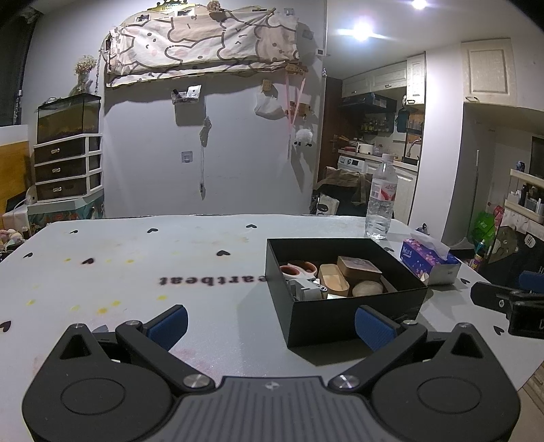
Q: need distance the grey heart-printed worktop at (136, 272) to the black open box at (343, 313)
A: From the grey heart-printed worktop at (136, 272) to the black open box at (343, 313) it is 35.6 cm.
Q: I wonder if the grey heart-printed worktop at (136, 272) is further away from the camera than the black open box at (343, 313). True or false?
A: true
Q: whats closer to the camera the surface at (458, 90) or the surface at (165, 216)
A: In this photo, of the surface at (458, 90) and the surface at (165, 216), the one closer to the camera is the surface at (165, 216).
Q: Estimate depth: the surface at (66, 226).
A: The surface at (66, 226) appears at a camera distance of 57.7 cm.
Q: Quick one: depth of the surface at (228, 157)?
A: The distance between the camera and the surface at (228, 157) comes out to 119.0 cm.
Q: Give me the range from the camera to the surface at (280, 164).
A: The picture puts the surface at (280, 164) at a depth of 124.9 cm.
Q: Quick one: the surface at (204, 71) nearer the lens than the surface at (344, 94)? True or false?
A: true
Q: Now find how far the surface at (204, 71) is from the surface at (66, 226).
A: The estimated distance from the surface at (204, 71) to the surface at (66, 226) is 89.7 cm.
